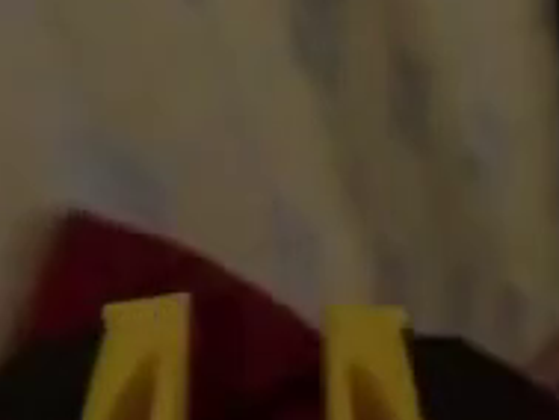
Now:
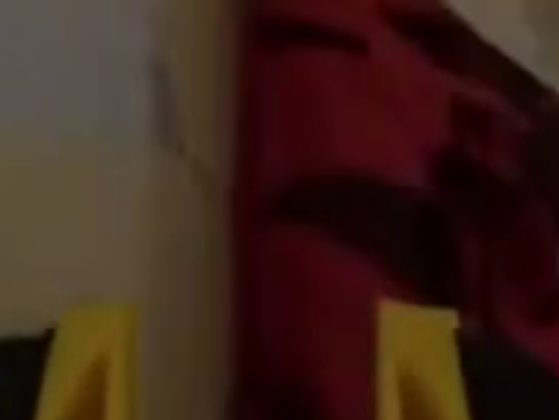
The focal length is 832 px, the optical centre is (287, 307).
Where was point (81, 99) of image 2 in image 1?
out of view
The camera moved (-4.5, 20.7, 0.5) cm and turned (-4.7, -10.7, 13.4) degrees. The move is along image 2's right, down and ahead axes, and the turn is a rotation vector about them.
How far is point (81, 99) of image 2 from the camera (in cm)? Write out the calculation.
Match in image 1: out of view, so can't triangulate
Estimated depth ≈ 20.8 cm
